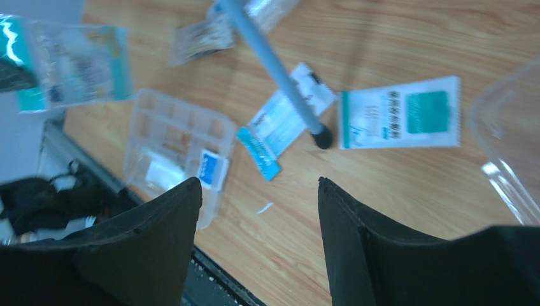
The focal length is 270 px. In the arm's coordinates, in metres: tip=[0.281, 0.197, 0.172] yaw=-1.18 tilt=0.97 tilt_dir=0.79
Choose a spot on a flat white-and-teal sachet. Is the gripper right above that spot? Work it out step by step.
Flat white-and-teal sachet: pixel (400, 111)
Going straight down, the gripper lands at: (340, 166)
Offset right in the image: about 0.058 m
Offset up in the image: about 0.052 m
Image right, in the arm's axes = (cos(yaw), sin(yaw)) = (cos(-1.18), sin(-1.18)) = (0.381, -0.925)
Image up, in the arm's axes = (-sin(yaw), cos(yaw)) = (0.925, 0.381)
Move = offset right * image right + offset up * image up = 0.058 * (0.381, -0.925) + 0.052 * (0.925, 0.381) = (0.070, -0.034) m
Target = tip + move = (0.281, 0.197) + (0.070, -0.034) = (0.351, 0.163) m
Length of the move = sqrt(0.070^2 + (-0.034)^2) = 0.078 m
Lined up (within 0.02 m)? 0.078 >= 0.02, so no
